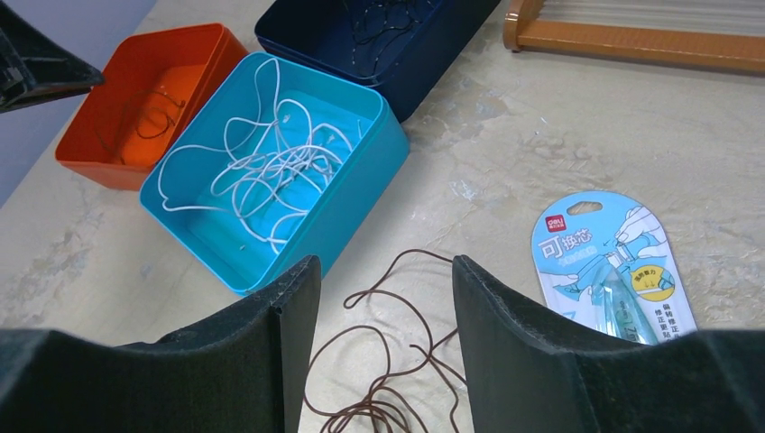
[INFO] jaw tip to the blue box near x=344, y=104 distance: 10.1 inches
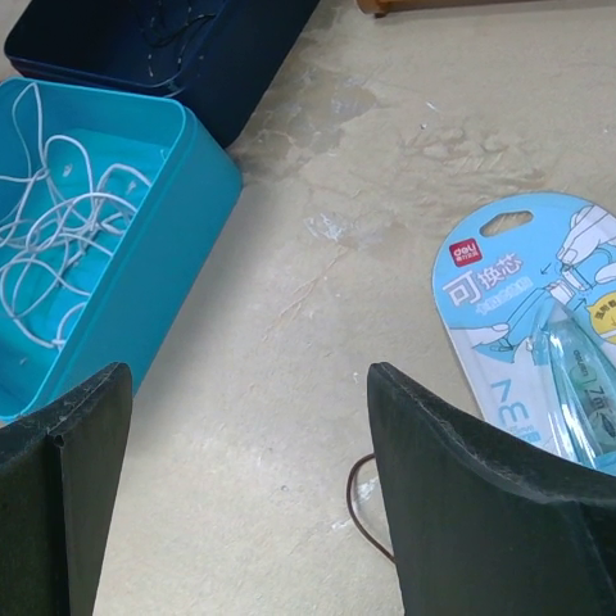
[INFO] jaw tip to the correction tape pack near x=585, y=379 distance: 5.1 inches
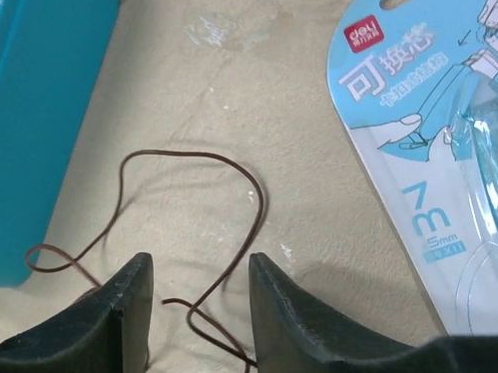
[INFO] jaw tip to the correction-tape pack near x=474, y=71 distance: 4.4 inches
